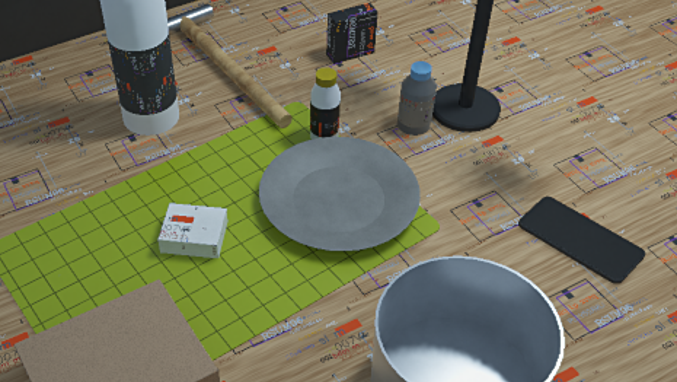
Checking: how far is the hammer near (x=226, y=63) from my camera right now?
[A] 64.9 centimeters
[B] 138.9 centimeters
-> B
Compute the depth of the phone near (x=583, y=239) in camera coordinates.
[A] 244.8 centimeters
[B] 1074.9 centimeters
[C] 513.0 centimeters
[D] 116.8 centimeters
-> D
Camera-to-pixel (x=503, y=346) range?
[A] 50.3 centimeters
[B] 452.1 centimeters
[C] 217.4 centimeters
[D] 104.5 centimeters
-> D
